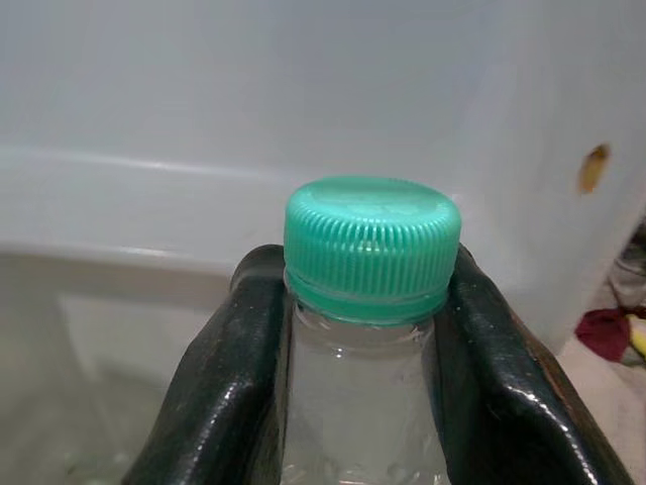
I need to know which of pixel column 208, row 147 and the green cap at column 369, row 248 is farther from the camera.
pixel column 208, row 147
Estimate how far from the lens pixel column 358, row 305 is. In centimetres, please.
6.6 centimetres
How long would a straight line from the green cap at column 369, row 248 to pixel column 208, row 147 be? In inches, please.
5.8 inches
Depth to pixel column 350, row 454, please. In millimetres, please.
92 millimetres
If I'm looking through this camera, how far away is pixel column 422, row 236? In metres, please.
0.064 metres
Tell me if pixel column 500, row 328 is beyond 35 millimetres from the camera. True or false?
true
